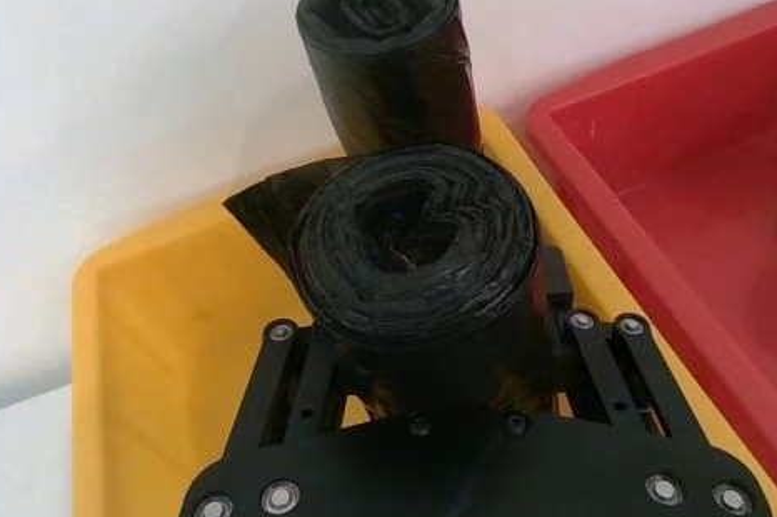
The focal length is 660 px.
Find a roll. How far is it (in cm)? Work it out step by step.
Position in the image: (377, 17)
Endpoints: (312, 65), (468, 45)
Size in the image = √((468 - 312)² + (65 - 45)²) = 157 px
Physical size ≈ 4.1 cm
Depth = focal length · physical size / size in the image = 660 · 4.1 / 157 = 17.2 cm
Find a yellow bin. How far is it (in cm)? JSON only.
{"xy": [174, 302], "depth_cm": 28.2}
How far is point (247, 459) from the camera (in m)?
0.113
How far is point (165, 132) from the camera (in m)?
0.252
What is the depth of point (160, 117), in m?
0.247
